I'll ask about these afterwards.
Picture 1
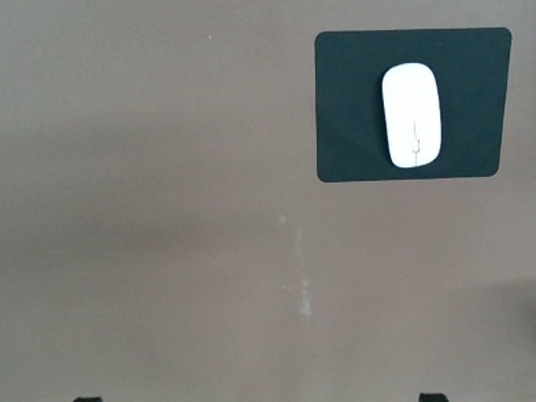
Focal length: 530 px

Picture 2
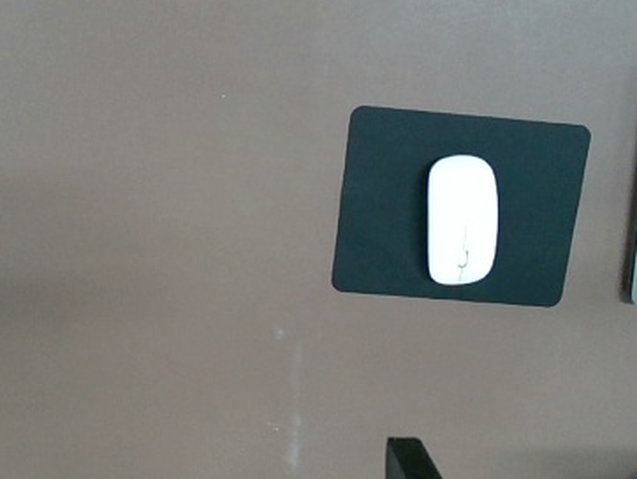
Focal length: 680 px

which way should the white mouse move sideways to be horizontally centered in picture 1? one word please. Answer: left
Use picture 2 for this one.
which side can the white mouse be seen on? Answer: right
